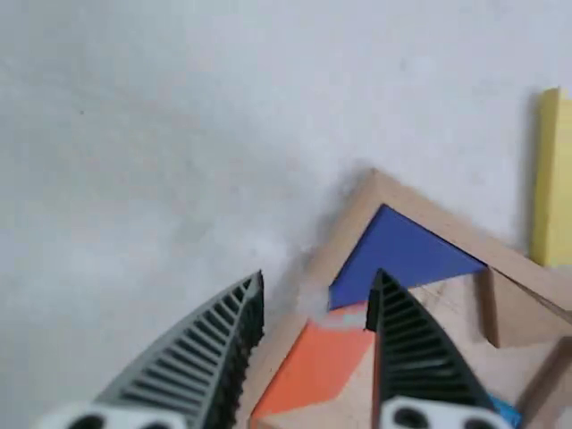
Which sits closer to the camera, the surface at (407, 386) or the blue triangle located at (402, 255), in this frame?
surface at (407, 386)

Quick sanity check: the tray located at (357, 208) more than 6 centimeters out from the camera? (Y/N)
Y

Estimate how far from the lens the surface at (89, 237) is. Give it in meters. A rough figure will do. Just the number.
0.15

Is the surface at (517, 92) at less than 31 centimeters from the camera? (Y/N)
Y

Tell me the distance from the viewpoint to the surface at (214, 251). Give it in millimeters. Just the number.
153

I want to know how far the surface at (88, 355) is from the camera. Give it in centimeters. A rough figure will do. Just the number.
16

